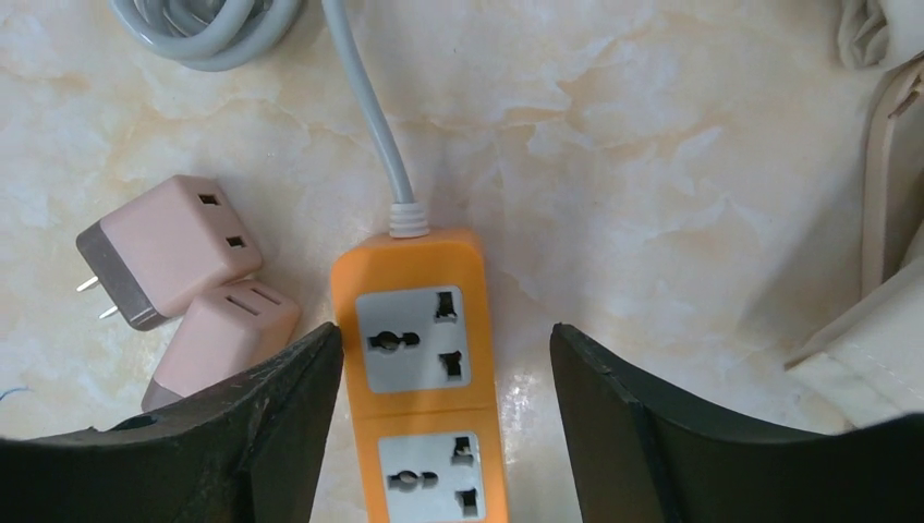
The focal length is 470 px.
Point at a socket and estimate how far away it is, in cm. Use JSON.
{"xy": [412, 324], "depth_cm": 14.9}
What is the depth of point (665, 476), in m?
0.07
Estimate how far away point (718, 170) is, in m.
0.17
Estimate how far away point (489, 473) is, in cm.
15.8
